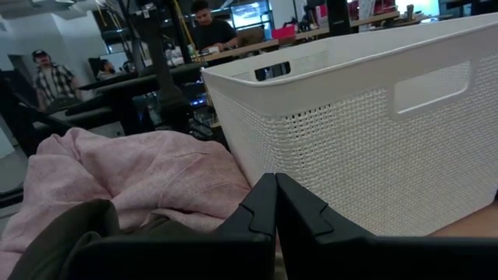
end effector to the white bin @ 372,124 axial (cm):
9.3
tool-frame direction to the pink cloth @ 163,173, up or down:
down
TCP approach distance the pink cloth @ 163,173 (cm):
22.3
